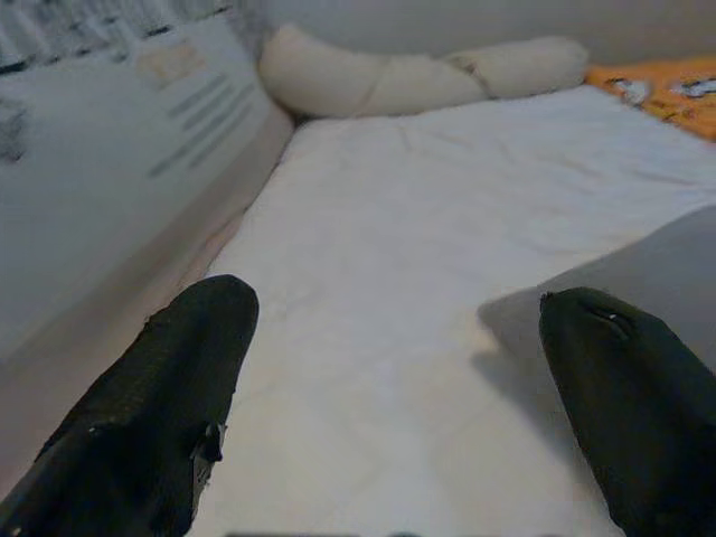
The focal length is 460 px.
**Distance of point (453, 281) from camera < 0.28 metres?
(A) No (B) Yes**
(A) No

**Which one's further back, point (199, 152) or point (596, 131)?
(A) point (199, 152) (B) point (596, 131)**
(B) point (596, 131)

**Which is nearer to the camera, would you say: point (203, 430) or point (437, 322)?
(A) point (203, 430) (B) point (437, 322)**
(A) point (203, 430)

**Check which of point (239, 339) and point (396, 72) is farther from the camera.
(A) point (396, 72) (B) point (239, 339)**
(A) point (396, 72)

